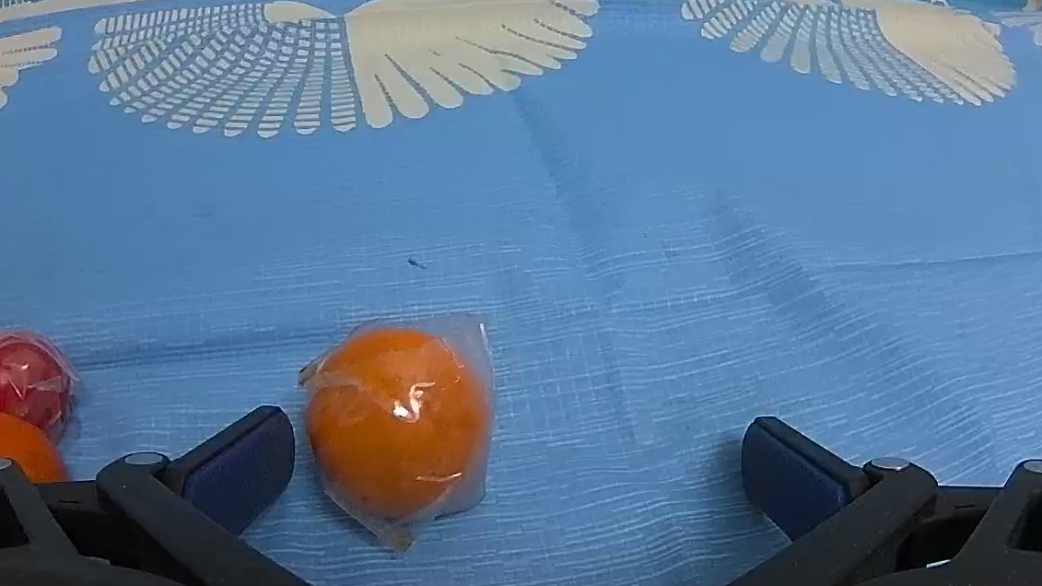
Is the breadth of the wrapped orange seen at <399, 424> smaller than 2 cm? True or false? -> False
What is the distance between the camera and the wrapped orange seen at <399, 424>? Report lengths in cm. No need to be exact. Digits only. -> 12
